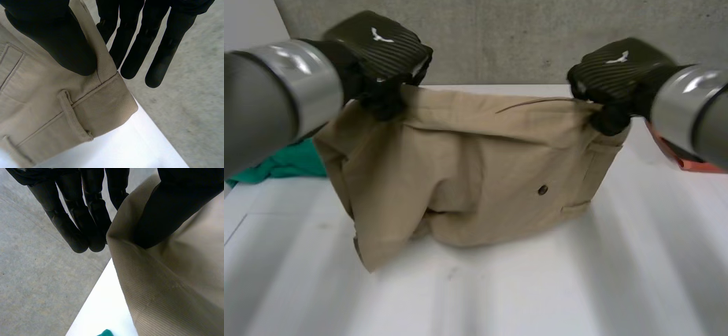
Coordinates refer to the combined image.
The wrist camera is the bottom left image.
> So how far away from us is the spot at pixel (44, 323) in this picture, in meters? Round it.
I'd estimate 0.61 m.
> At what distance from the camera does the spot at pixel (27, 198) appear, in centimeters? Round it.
It's roughly 58 cm from the lens.
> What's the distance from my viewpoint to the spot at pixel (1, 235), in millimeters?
About 530 mm from the camera.
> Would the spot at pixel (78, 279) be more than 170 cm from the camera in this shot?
nope
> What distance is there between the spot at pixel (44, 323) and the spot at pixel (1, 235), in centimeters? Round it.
Best guess: 42 cm.
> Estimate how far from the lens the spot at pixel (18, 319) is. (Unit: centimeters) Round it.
I'd estimate 56 cm.
